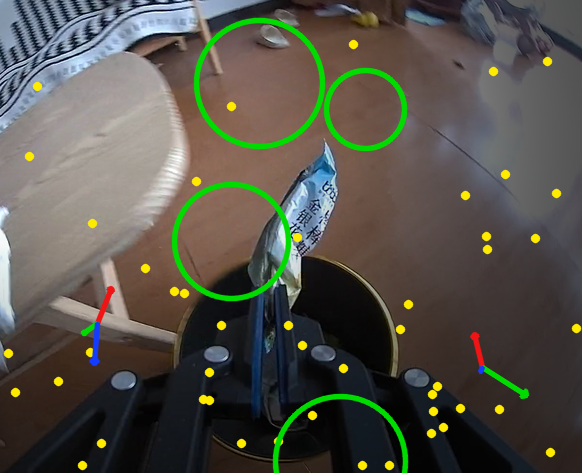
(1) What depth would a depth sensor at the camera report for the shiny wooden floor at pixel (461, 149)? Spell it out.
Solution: seventy-six centimetres
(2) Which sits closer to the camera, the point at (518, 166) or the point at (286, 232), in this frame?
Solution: the point at (286, 232)
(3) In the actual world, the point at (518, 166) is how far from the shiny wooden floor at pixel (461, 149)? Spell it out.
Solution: twenty-one centimetres
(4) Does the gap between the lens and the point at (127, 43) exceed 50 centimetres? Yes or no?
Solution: yes
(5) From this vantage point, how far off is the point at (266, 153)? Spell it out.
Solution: eighty-four centimetres
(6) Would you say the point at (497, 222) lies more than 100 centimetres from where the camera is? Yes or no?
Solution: no
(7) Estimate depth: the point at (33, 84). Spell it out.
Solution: sixty-six centimetres
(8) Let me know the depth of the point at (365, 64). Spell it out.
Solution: one hundred eight centimetres
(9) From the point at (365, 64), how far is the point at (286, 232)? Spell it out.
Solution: one hundred twenty-three centimetres
